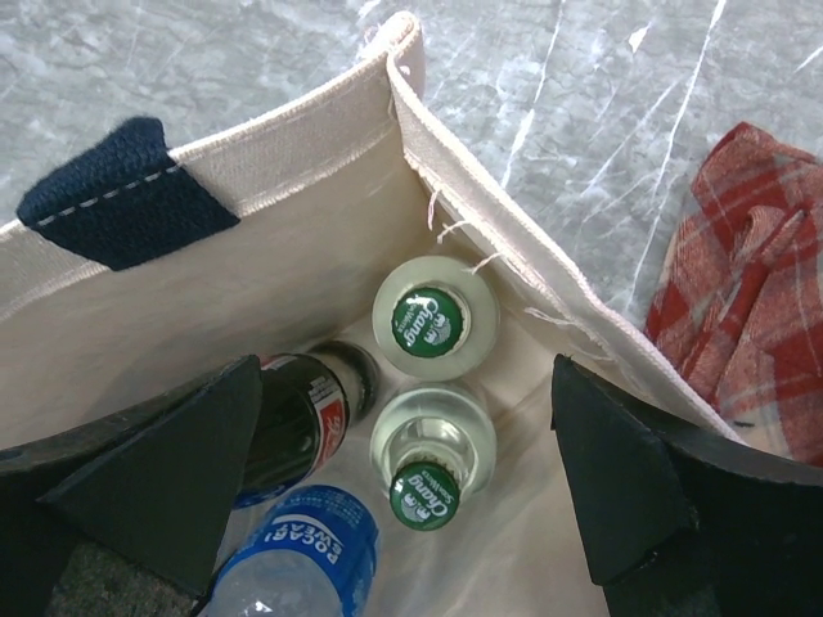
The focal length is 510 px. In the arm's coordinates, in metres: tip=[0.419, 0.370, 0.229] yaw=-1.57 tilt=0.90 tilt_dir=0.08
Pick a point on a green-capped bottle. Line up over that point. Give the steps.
Green-capped bottle: pixel (435, 315)
Where the gripper would land: (418, 357)
Offset right in the picture ~ 0.006 m
Offset up in the picture ~ 0.016 m
Picture right, in the arm's axes = (cos(yaw), sin(yaw)) = (cos(-1.57), sin(-1.57)) = (0.001, -1.000)
Picture up, in the arm's axes = (-sin(yaw), cos(yaw)) = (1.000, 0.001)
Move = offset right * picture right + offset up * picture up = 0.006 * (0.001, -1.000) + 0.016 * (1.000, 0.001) = (0.016, -0.006) m
Target = tip + move = (0.419, 0.370) + (0.016, -0.006) = (0.435, 0.364) m
Length of the move = sqrt(0.016**2 + (-0.006)**2) = 0.017 m
Lined up to begin with (within 0.02 m)? 0.017 < 0.02, so yes
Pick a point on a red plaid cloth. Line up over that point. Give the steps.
Red plaid cloth: pixel (736, 314)
Where the gripper would land: (418, 357)
Offset right in the picture ~ 0.185 m
Offset up in the picture ~ 0.018 m
Picture right, in the arm's axes = (cos(yaw), sin(yaw)) = (cos(-1.57), sin(-1.57)) = (0.001, -1.000)
Picture up, in the arm's axes = (-sin(yaw), cos(yaw)) = (1.000, 0.001)
Move = offset right * picture right + offset up * picture up = 0.185 * (0.001, -1.000) + 0.018 * (1.000, 0.001) = (0.018, -0.185) m
Target = tip + move = (0.419, 0.370) + (0.018, -0.185) = (0.437, 0.185) m
Length of the move = sqrt(0.018**2 + (-0.185)**2) = 0.186 m
Lined up to begin with (within 0.02 m)? 0.186 >= 0.02, so no
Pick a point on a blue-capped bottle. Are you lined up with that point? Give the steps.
Blue-capped bottle: pixel (306, 564)
Where the gripper would land: (418, 357)
Offset right in the picture ~ -0.046 m
Offset up in the picture ~ -0.085 m
Picture right, in the arm's axes = (cos(yaw), sin(yaw)) = (cos(-1.57), sin(-1.57)) = (0.001, -1.000)
Picture up, in the arm's axes = (-sin(yaw), cos(yaw)) = (1.000, 0.001)
Move = offset right * picture right + offset up * picture up = -0.046 * (0.001, -1.000) + (-0.085) * (1.000, 0.001) = (-0.085, 0.046) m
Target = tip + move = (0.419, 0.370) + (-0.085, 0.046) = (0.334, 0.416) m
Length of the move = sqrt((-0.085)**2 + 0.046**2) = 0.097 m
Lined up (within 0.02 m)? 0.097 >= 0.02, so no
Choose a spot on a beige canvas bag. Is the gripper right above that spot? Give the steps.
Beige canvas bag: pixel (347, 183)
Where the gripper would land: (418, 357)
Offset right in the picture ~ -0.015 m
Offset up in the picture ~ 0.053 m
Picture right, in the arm's axes = (cos(yaw), sin(yaw)) = (cos(-1.57), sin(-1.57)) = (0.001, -1.000)
Picture up, in the arm's axes = (-sin(yaw), cos(yaw)) = (1.000, 0.001)
Move = offset right * picture right + offset up * picture up = -0.015 * (0.001, -1.000) + 0.053 * (1.000, 0.001) = (0.053, 0.015) m
Target = tip + move = (0.419, 0.370) + (0.053, 0.015) = (0.472, 0.385) m
Length of the move = sqrt(0.053**2 + 0.015**2) = 0.055 m
Lined up (within 0.02 m)? 0.055 >= 0.02, so no
